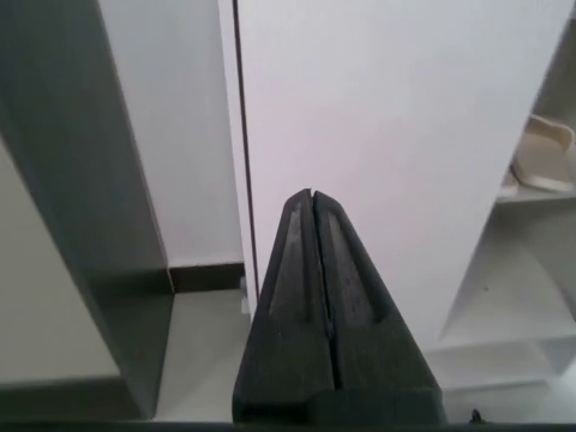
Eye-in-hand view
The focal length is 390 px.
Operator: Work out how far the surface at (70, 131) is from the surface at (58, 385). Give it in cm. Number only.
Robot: 26.5
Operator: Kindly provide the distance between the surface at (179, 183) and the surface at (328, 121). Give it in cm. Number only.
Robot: 30.1
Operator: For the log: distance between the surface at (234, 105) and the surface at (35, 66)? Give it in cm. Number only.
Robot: 14.4
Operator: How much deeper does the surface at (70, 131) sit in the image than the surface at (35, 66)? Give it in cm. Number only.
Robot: 4.4
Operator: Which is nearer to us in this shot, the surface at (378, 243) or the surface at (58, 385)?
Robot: surface at (378, 243)
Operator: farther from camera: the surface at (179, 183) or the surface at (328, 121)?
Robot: surface at (179, 183)
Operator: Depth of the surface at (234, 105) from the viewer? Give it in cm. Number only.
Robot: 22.1
